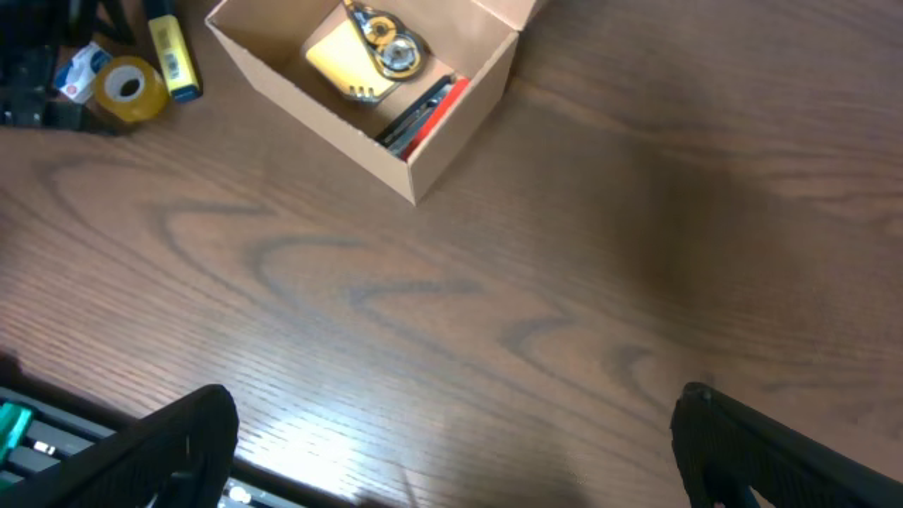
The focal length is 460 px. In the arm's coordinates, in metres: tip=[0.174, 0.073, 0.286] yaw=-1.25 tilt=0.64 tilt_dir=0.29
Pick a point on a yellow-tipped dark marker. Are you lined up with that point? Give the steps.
Yellow-tipped dark marker: pixel (184, 85)
Going straight down, the gripper lands at: (439, 369)
Offset right in the image ≈ -0.234 m
Offset up in the image ≈ 0.245 m
Image right, in the arm's axes = (cos(yaw), sin(yaw)) = (cos(-1.25), sin(-1.25)) = (0.315, -0.949)
Image up, in the arm's axes = (-sin(yaw), cos(yaw)) = (0.949, 0.315)
Move = offset right × image right + offset up × image up = -0.234 × (0.315, -0.949) + 0.245 × (0.949, 0.315) = (0.159, 0.299) m
Goal = tip + move = (0.174, 0.073) + (0.159, 0.299) = (0.333, 0.372) m
Length of the move = √(0.159² + 0.299²) = 0.339 m
Lined up (within 0.02 m)? 0.339 ≥ 0.02, so no
